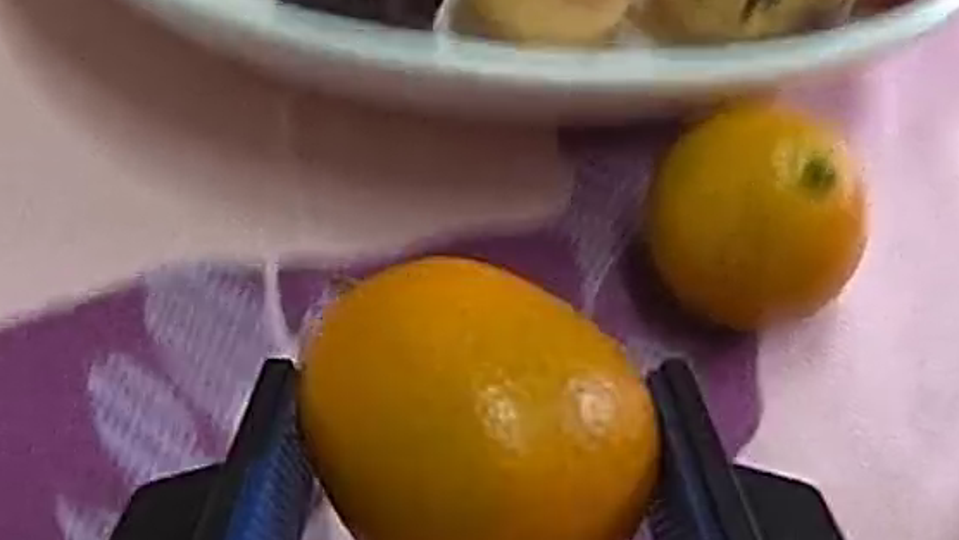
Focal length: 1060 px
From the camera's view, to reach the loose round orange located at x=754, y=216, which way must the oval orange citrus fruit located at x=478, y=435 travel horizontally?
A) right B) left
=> A
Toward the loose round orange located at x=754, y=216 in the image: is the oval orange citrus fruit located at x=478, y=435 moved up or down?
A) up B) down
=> A
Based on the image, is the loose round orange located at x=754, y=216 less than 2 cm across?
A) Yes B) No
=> B
